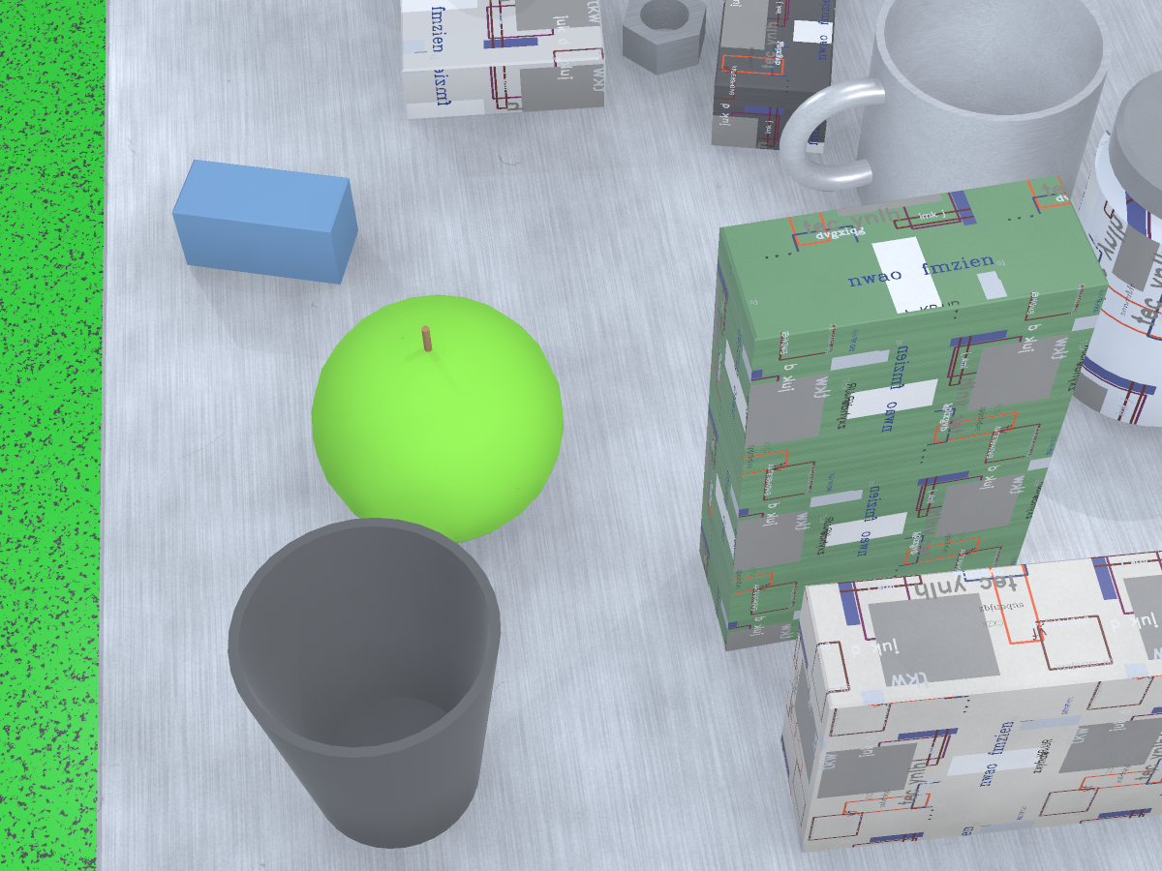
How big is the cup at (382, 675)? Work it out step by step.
Actual span ≈ 7.3 cm
Opposite edges: (278, 750), (495, 595)
Span in the image = √((495 - 278)² + (750 - 595)²) = 267 px
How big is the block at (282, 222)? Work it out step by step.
Actual span ≈ 6.9 cm
Opposite edges: (174, 209), (356, 232)
Span in the image = √((356 - 174)² + (232 - 209)²) = 183 px
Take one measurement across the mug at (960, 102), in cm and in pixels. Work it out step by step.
Actual span ≈ 10.4 cm
Opposite edges: (803, 102), (1097, 102)
Span in the image = 1097 - 803 = 294 px
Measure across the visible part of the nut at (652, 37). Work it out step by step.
Actual span ≈ 3.4 cm
Opposite edges: (623, 37), (704, 37)
Span in the image = 704 - 623 = 81 px
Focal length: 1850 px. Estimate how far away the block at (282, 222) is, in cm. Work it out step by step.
Depth = focal length · actual span / span in the image = 1850 · 6.9 / 183 = 69.8 cm
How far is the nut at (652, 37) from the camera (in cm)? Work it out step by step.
Depth = focal length · actual span / span in the image = 1850 · 3.4 / 81 = 77.7 cm
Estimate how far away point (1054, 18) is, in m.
0.70
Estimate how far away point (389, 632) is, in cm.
57.4
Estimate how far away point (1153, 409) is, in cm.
64.6
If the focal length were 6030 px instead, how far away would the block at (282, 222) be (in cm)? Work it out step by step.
Depth = focal length · actual span / span in the image = 6030 · 6.9 / 183 = 227.4 cm
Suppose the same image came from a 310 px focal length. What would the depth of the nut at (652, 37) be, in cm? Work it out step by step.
Depth = focal length · actual span / span in the image = 310 · 3.4 / 81 = 13.0 cm
